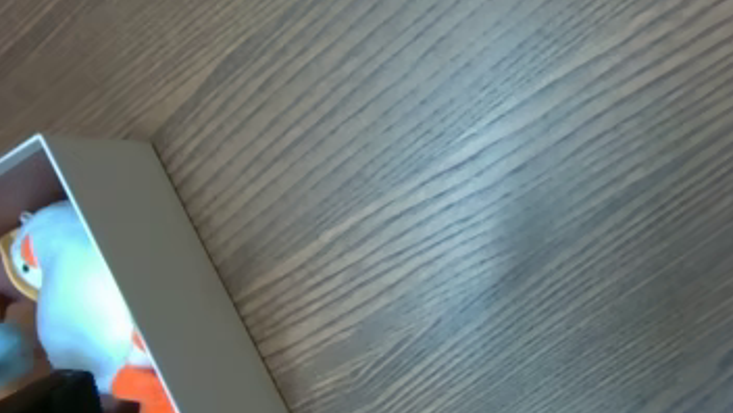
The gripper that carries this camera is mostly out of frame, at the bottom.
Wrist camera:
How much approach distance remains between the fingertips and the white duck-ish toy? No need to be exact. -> Approx. 21cm.
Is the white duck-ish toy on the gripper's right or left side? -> Left.
